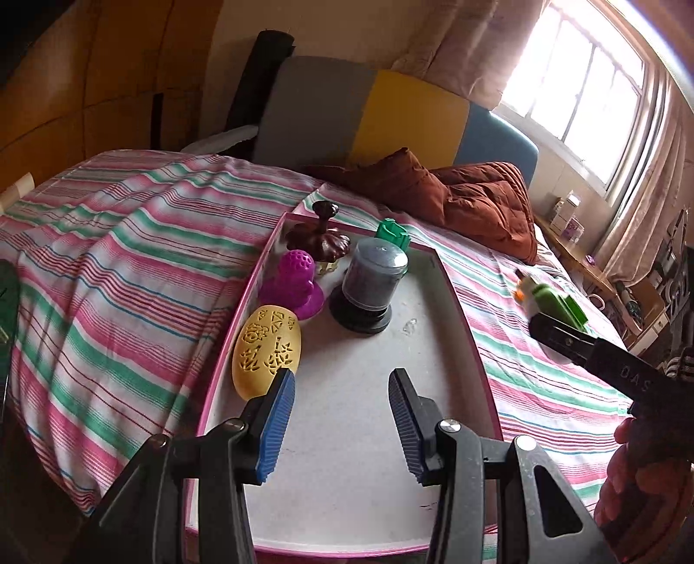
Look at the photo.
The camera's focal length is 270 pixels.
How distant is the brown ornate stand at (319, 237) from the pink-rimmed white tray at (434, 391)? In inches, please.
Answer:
The actual distance between the pink-rimmed white tray at (434, 391) and the brown ornate stand at (319, 237) is close to 6.7in.
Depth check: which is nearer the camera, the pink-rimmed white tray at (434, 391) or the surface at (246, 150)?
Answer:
Between the pink-rimmed white tray at (434, 391) and the surface at (246, 150), the one more in the foreground is the pink-rimmed white tray at (434, 391).
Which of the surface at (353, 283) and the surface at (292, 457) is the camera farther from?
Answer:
Of the pair the surface at (353, 283) and the surface at (292, 457), the one farther out is the surface at (353, 283).
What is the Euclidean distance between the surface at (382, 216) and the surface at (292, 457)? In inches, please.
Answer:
A string stretched from the surface at (382, 216) to the surface at (292, 457) would measure 15.2in.
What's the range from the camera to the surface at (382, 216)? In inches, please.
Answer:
As far as I can tell, the surface at (382, 216) is 16.8in from the camera.
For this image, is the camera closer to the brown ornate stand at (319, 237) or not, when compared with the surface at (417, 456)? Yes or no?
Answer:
no
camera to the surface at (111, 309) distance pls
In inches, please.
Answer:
As far as I can tell, the surface at (111, 309) is 6.7in from the camera.
